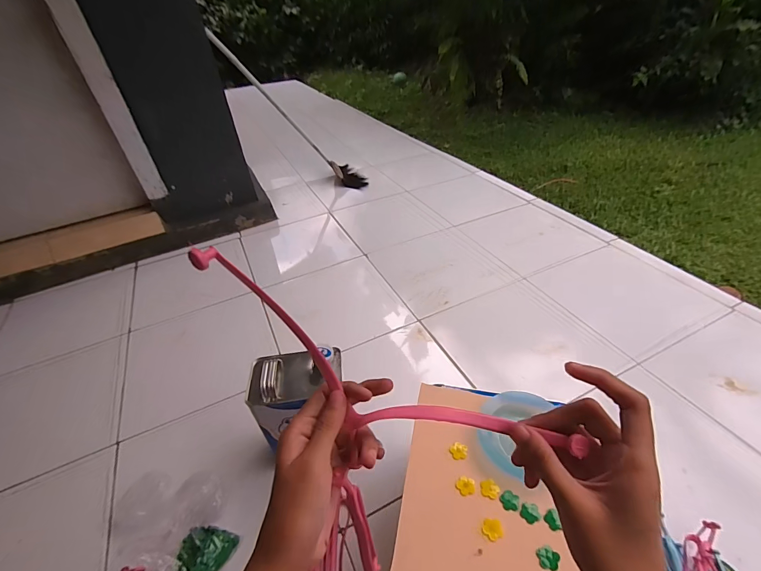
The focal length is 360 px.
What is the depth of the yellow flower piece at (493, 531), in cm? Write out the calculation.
Edges: (492, 518), (492, 541)
Real span ≈ 2.8 cm
Span in pixels = 541 − 518 = 23 px
Distance from the camera = focal length × real span ÷ span in pixels = 360 × 2.8 ÷ 23 = 43.8 cm
